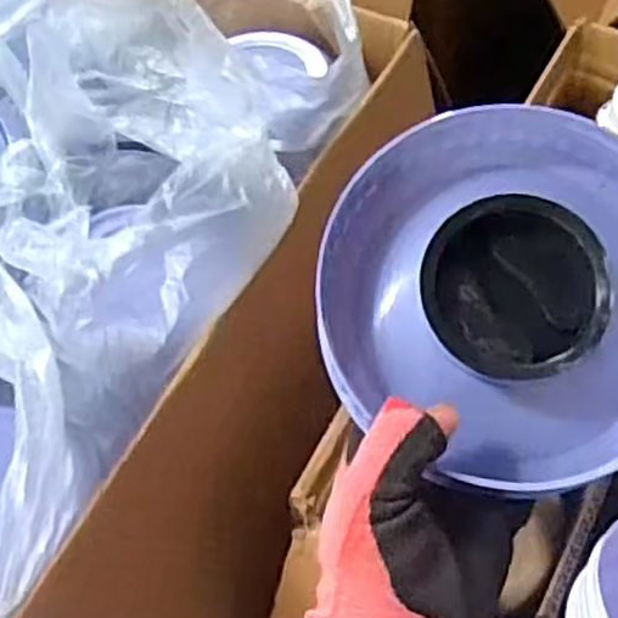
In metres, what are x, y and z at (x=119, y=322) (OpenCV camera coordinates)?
(-0.090, 0.007, 0.425)

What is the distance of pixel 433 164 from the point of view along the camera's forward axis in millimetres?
379

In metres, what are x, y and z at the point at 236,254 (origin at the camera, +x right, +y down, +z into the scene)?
(-0.035, -0.027, 0.429)

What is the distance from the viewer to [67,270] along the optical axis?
1.336ft

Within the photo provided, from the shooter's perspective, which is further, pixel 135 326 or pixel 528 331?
pixel 135 326

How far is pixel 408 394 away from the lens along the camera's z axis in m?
0.356

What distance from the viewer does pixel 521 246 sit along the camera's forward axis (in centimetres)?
35.1

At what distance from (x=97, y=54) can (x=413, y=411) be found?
0.325 metres

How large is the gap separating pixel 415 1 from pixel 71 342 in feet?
1.610

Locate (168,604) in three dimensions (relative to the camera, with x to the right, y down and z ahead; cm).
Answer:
(-7.9, 16.7, 50.1)

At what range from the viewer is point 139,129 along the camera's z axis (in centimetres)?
53.3

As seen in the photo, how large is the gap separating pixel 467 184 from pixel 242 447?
0.237 meters

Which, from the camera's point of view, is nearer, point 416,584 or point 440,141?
point 416,584

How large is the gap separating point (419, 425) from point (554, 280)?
0.089 meters

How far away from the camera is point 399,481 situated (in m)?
0.303

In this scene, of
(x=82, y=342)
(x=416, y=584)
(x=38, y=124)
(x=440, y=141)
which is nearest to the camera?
(x=416, y=584)

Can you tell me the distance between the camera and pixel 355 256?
37.2 centimetres

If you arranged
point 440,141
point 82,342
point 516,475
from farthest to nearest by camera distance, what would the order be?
point 82,342, point 440,141, point 516,475

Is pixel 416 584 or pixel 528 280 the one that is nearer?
pixel 416 584

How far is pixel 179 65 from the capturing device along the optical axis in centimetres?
49.6

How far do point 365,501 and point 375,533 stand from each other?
0.011 m

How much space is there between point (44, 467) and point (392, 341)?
0.169 m

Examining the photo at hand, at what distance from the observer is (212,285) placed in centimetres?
42.6
